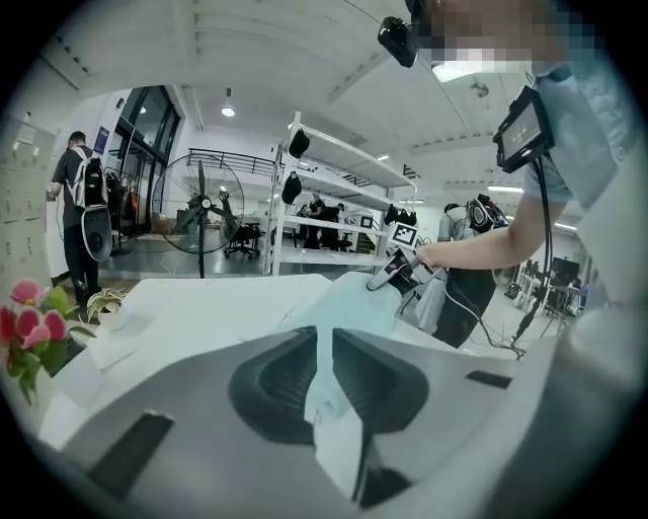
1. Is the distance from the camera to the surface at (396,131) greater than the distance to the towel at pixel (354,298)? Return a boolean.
true
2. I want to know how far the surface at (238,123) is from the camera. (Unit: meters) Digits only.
4.630
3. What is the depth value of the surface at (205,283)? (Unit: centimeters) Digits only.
42.6
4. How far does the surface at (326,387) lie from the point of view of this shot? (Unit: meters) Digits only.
0.178
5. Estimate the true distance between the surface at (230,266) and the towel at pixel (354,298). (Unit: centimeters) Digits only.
214.5
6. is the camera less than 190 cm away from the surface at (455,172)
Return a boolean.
false
